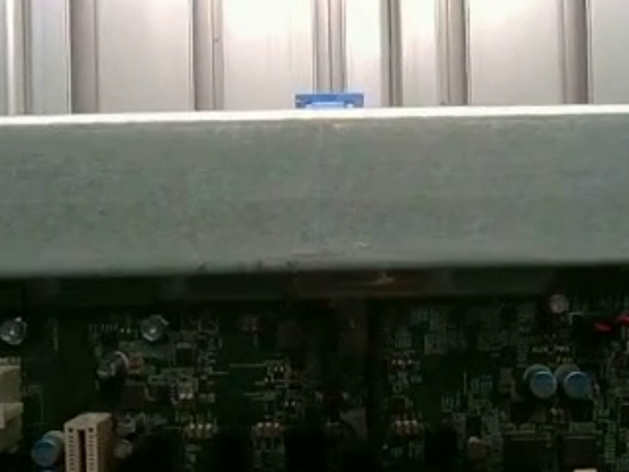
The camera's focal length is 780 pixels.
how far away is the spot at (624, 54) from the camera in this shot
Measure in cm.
24.4
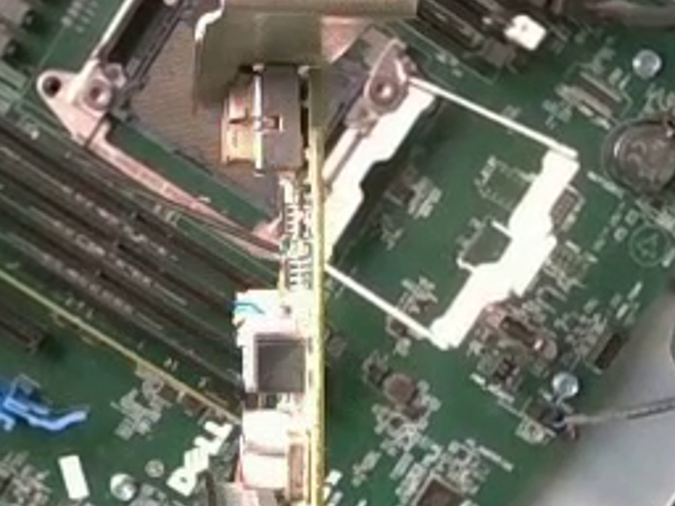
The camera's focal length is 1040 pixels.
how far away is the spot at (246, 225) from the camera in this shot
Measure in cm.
31.3
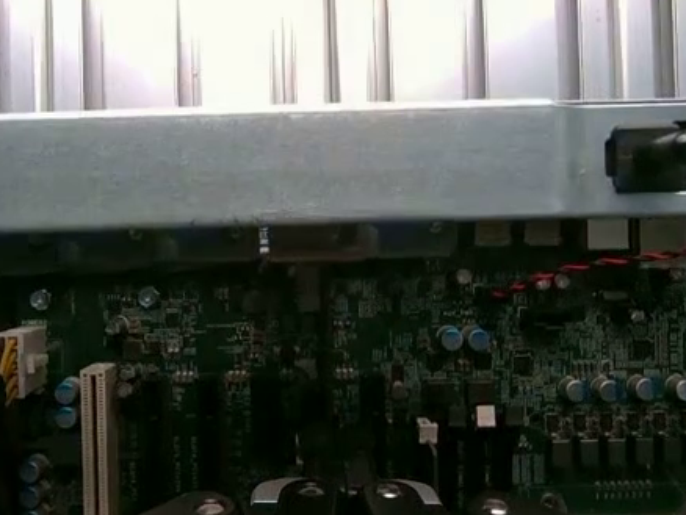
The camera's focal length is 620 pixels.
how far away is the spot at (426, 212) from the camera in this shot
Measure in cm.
8.7
